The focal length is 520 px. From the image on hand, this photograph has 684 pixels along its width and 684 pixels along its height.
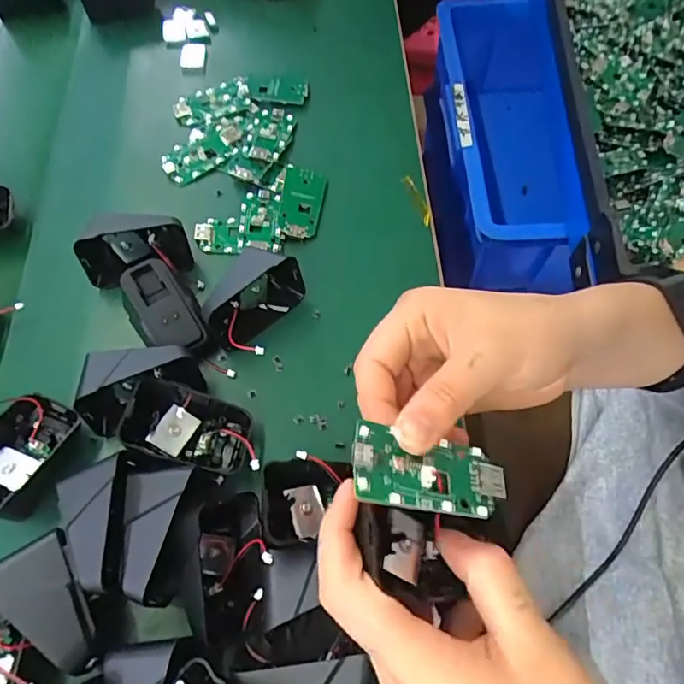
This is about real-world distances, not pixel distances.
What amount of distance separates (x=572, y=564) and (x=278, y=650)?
0.20 metres

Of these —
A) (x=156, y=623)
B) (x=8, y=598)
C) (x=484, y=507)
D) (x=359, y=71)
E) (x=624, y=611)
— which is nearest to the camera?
(x=484, y=507)

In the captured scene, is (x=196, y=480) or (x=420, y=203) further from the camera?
(x=420, y=203)

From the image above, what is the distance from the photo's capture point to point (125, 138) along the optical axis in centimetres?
43.3

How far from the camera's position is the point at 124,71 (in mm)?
476

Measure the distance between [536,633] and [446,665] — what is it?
0.04m

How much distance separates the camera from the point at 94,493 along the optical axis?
267mm

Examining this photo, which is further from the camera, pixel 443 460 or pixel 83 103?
pixel 83 103

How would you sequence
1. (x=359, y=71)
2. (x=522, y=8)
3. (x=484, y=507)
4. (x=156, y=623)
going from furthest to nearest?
(x=522, y=8)
(x=359, y=71)
(x=156, y=623)
(x=484, y=507)

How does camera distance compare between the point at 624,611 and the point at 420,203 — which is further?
the point at 420,203

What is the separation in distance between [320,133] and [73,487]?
319mm

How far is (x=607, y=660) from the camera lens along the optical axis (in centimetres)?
31.3

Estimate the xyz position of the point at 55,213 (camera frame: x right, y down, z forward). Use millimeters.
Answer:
(-220, -99, 400)

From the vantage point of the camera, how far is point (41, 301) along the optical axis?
1.239 ft

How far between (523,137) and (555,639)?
0.82 m

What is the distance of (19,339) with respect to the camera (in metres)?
0.37

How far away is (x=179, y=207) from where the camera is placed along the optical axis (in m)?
0.40

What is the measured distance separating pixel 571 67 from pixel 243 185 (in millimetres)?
396

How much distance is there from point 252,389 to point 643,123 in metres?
0.51

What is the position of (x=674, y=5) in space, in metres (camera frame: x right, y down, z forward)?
(0.376, -0.381, 0.590)

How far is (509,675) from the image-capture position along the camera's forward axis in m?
0.18

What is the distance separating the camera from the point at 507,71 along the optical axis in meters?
0.78

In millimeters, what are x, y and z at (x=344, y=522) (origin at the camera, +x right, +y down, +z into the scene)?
(1, 70, 202)
